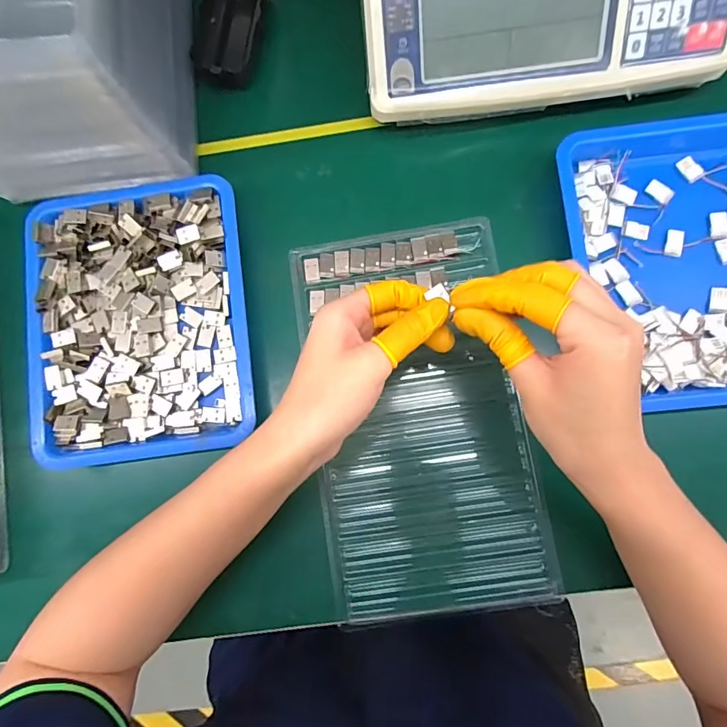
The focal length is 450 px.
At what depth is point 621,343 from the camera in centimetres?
19.9

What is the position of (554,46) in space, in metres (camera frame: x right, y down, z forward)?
(0.142, -0.235, 0.333)

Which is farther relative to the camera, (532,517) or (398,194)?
(398,194)

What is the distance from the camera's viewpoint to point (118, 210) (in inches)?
14.18

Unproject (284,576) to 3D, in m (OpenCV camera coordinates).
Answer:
(-0.060, 0.161, 0.338)

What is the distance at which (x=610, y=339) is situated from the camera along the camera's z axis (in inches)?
7.87

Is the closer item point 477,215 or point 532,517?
point 532,517

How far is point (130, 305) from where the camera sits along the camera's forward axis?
0.36 metres

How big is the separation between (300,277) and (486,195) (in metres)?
0.17

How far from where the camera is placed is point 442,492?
0.35 meters

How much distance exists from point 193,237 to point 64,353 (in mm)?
135

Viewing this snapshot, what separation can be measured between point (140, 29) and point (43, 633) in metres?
0.39

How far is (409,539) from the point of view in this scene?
0.34 m

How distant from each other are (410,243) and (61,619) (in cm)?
34.4

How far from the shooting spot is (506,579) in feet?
1.08

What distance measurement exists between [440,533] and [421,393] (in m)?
0.11

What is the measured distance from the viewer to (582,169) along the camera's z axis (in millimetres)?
357

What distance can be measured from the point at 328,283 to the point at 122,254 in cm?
16.4

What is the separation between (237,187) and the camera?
0.36m

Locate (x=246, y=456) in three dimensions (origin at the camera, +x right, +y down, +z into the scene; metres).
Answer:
(-0.063, 0.050, 0.241)
